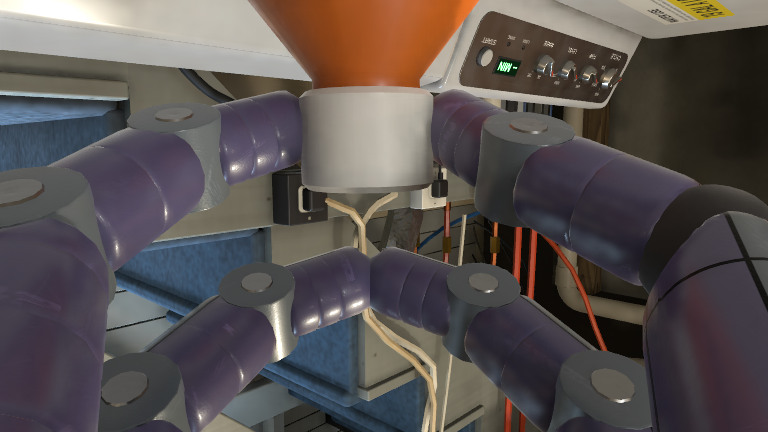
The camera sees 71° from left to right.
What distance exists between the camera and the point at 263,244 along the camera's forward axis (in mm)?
957

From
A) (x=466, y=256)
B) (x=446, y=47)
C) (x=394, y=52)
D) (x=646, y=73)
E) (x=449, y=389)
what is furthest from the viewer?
(x=466, y=256)

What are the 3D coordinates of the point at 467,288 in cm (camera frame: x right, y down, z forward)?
(2.1, 1.9, 13.9)

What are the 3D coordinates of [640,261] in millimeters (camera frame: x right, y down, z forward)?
(44, 8, 92)

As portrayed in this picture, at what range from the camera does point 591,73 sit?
1.15m

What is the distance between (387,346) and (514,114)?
1.12 meters

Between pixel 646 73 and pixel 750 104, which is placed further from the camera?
pixel 646 73

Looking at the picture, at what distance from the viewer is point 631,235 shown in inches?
3.60

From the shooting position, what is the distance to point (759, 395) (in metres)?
0.05

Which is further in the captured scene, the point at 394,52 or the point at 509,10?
the point at 509,10

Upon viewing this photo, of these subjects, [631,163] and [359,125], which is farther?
[359,125]

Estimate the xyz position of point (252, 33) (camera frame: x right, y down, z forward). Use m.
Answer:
(-0.138, -0.191, 0.569)

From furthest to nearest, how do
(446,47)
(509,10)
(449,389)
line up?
(449,389) > (509,10) > (446,47)

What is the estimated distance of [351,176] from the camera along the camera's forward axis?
0.403 ft

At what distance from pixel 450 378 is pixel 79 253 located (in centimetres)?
138.5

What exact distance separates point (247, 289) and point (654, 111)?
2.21 m

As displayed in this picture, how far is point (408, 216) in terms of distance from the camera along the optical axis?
4.344 ft

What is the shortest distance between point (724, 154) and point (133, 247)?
219.5 cm

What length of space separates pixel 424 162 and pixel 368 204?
3.075ft

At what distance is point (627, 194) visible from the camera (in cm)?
9.3

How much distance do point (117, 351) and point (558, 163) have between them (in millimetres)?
1807

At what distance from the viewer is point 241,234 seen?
924 mm

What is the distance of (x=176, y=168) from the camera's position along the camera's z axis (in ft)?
0.35
